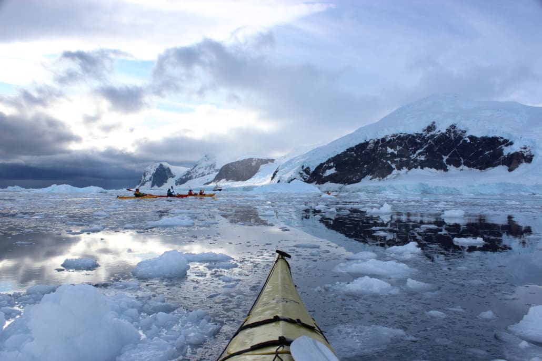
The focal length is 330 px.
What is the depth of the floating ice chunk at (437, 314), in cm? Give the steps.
Opposite edges: (426, 312), (446, 316)
True size ≈ 26.1 cm
Size in pixels = √((446 − 426)² + (316 − 312)²) = 20 px
Depth = focal length × true size / size in pixels = 330 × 26.1 / 20 = 430.6 cm
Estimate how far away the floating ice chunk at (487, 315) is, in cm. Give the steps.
Opposite edges: (478, 316), (494, 313)
True size ≈ 19.9 cm
Size in pixels = √((494 − 478)² + (316 − 313)²) = 16 px
Depth = focal length × true size / size in pixels = 330 × 19.9 / 16 = 410.4 cm
